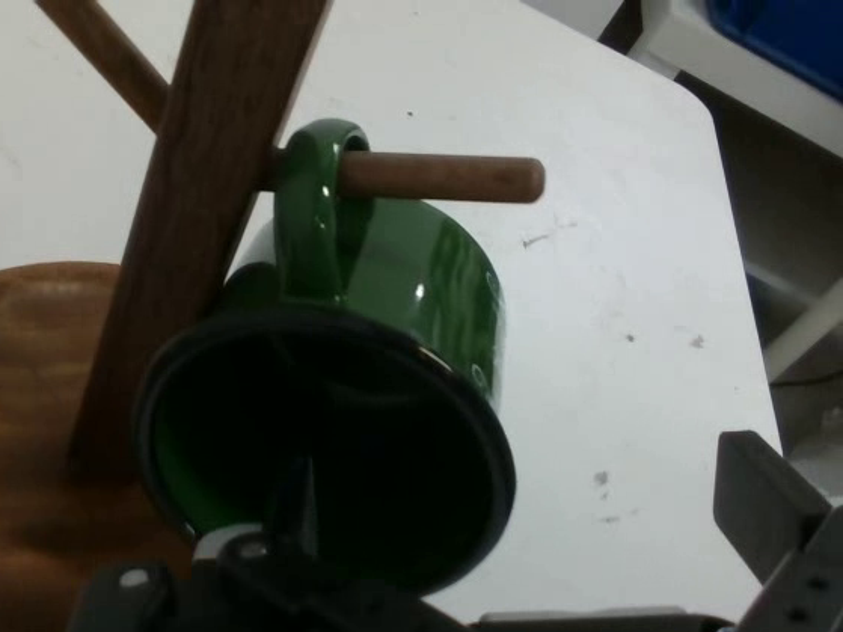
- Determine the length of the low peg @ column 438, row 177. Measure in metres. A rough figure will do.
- 0.04 m
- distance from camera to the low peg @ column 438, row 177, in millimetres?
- 195 mm
